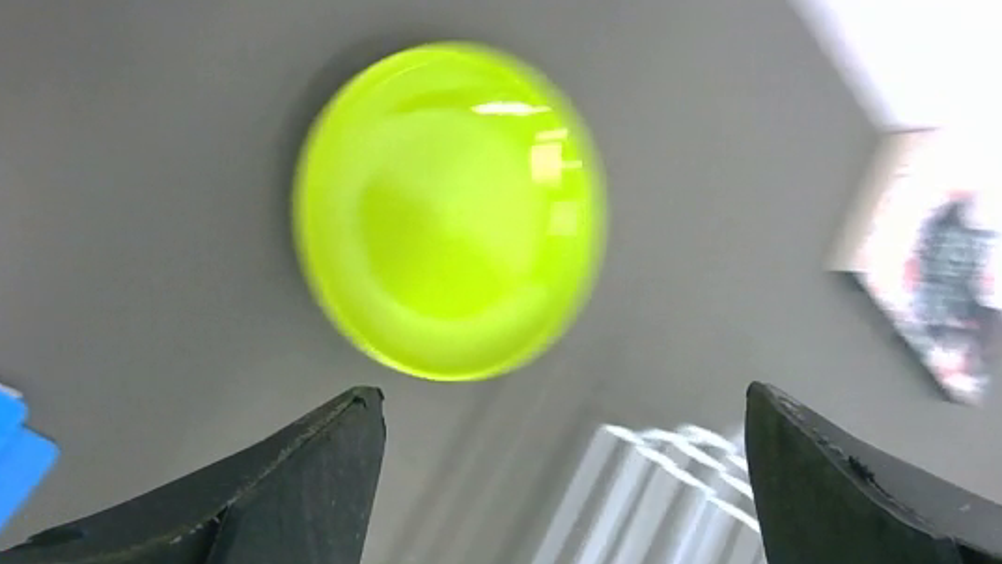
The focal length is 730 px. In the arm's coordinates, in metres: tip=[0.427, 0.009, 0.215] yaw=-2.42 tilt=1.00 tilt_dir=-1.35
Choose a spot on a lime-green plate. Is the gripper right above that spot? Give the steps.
Lime-green plate: pixel (450, 211)
Going straight down, the gripper lands at: (285, 338)
Error right in the picture ≈ 0.076 m
Error up in the picture ≈ 0.057 m
Picture right, in the arm's axes = (cos(yaw), sin(yaw)) = (cos(-2.42), sin(-2.42)) = (-0.751, -0.661)
Picture up, in the arm's axes = (-sin(yaw), cos(yaw)) = (0.661, -0.751)
Move = error right × picture right + error up × picture up = 0.076 × (-0.751, -0.661) + 0.057 × (0.661, -0.751) = (-0.019, -0.093) m
New position = tip + move = (0.427, 0.009) + (-0.019, -0.093) = (0.408, -0.084) m
Length of the move = √((-0.019)² + (-0.093)²) = 0.095 m
Lined up (within 0.02 m)? 0.095 ≥ 0.02, so no
